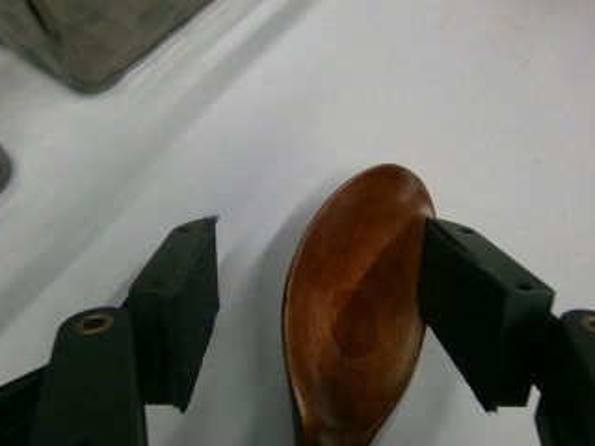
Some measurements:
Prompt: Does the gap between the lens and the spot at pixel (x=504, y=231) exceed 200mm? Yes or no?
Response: no

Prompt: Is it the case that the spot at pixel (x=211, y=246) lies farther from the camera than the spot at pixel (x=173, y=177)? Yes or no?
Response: no

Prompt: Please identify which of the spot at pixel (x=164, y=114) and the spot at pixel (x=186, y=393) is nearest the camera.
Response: the spot at pixel (x=186, y=393)

